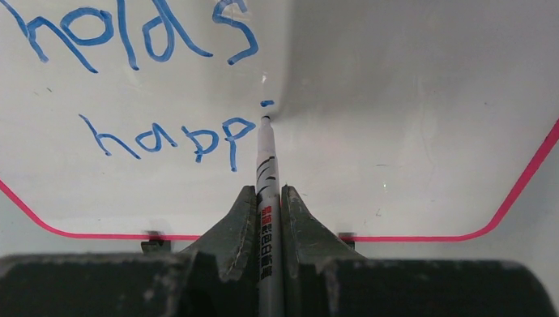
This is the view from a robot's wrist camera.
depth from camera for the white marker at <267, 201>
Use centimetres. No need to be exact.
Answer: 12 cm
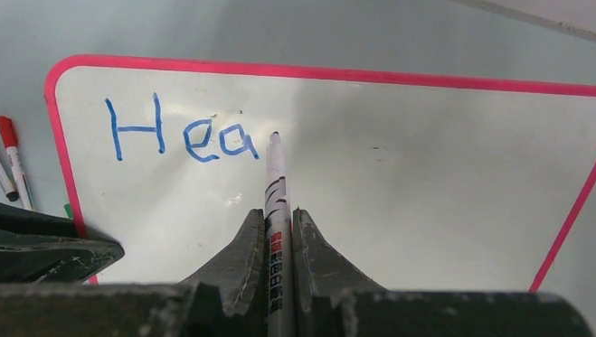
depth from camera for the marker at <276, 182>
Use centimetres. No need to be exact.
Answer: 15 cm
